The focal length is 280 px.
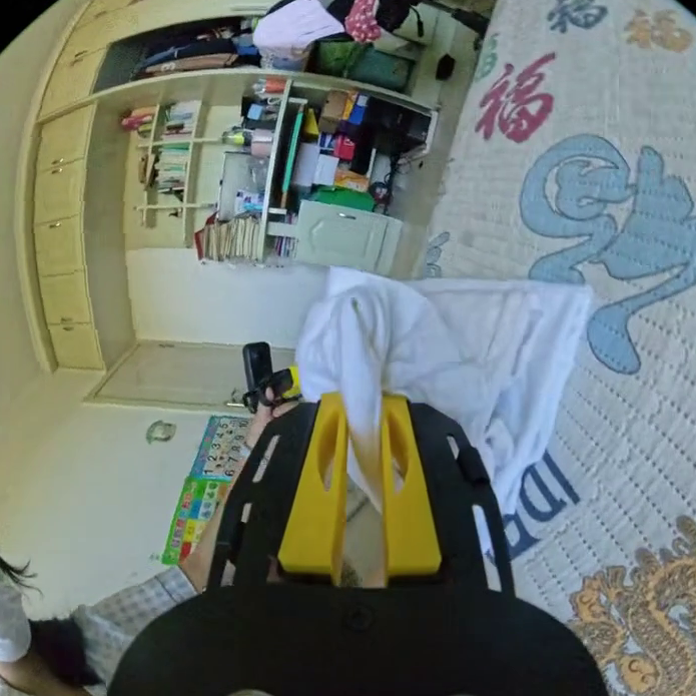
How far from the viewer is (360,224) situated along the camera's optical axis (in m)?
1.521

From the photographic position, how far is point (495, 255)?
0.186 m

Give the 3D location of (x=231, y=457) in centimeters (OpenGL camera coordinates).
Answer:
(-58.2, -51.4, -124.7)

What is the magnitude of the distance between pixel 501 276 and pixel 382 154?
73.63 inches

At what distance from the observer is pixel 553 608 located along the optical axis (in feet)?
0.242

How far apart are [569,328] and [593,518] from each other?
0.092 meters

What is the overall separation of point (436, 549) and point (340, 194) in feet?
5.669

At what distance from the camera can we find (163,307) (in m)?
2.015

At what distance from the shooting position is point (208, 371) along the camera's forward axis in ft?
6.183

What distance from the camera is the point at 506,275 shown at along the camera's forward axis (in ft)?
0.564

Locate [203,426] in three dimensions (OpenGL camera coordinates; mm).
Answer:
(-808, -402, -1407)

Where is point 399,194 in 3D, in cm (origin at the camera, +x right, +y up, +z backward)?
(31.1, 99.7, -168.7)

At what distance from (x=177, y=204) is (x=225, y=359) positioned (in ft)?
3.851

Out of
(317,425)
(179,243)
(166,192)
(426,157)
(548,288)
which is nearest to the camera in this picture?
(317,425)

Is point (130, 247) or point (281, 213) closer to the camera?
point (281, 213)

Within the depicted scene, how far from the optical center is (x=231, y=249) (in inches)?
58.66

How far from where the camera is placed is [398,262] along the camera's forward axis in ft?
5.198

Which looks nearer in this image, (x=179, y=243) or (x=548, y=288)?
(x=548, y=288)

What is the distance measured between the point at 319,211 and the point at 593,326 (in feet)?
5.127

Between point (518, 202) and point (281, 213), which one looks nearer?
point (518, 202)

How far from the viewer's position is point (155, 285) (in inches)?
75.57

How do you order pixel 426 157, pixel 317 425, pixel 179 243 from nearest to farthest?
pixel 317 425
pixel 426 157
pixel 179 243

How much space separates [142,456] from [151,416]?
0.323m
